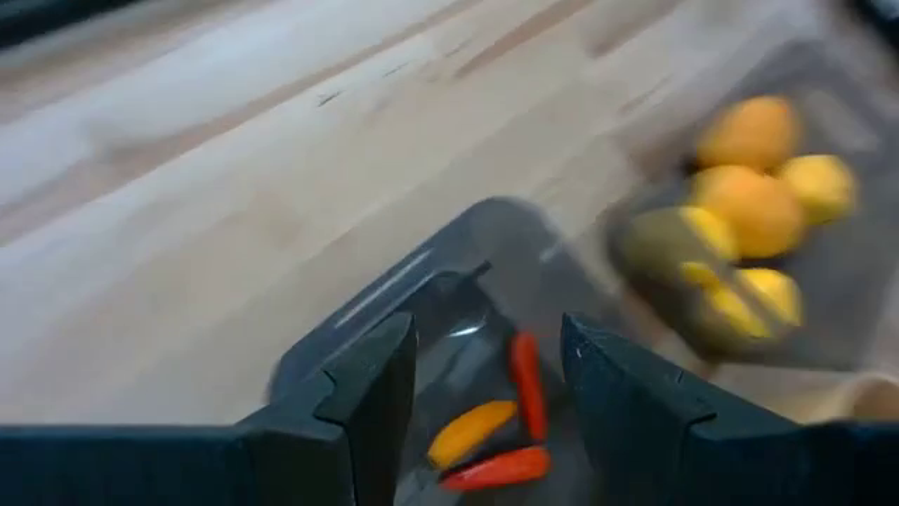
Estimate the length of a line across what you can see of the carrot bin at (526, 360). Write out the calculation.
True span ≈ 5.9 cm
Edge pixels: (521, 334), (536, 439)
Span in pixels = √((536 − 521)² + (439 − 334)²) = 106 px
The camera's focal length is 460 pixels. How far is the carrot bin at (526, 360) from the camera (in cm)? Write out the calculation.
Depth = focal length × true span ÷ span in pixels = 460 × 5.9 ÷ 106 = 25.6 cm
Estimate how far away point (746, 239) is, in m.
0.292
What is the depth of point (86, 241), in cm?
22.6
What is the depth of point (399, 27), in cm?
31.4
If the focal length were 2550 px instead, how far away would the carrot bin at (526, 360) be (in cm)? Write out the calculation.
Depth = focal length × true span ÷ span in pixels = 2550 × 5.9 ÷ 106 = 141.9 cm
